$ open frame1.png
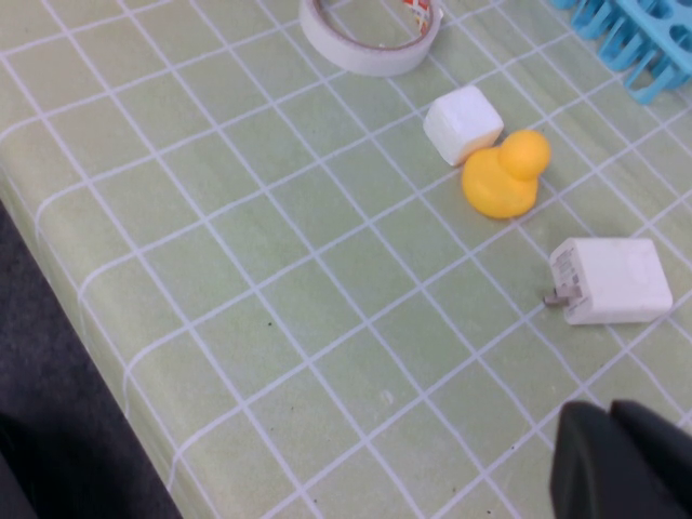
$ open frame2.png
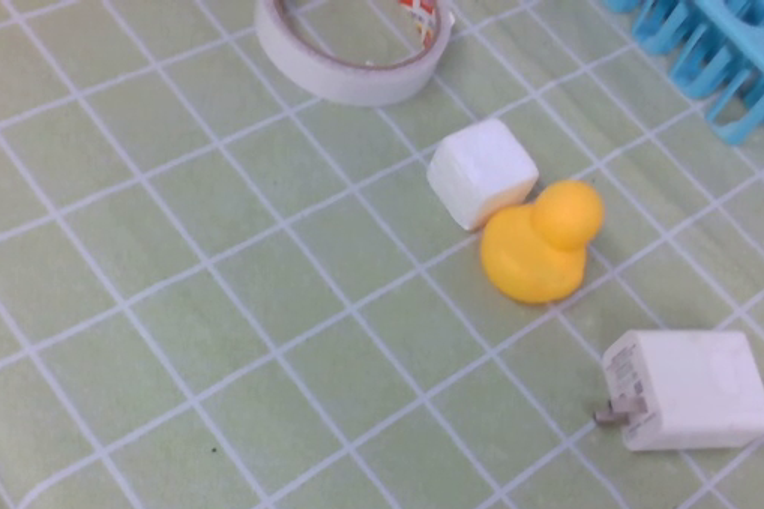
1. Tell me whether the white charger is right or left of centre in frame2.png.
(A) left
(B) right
B
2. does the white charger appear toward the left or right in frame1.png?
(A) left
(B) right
B
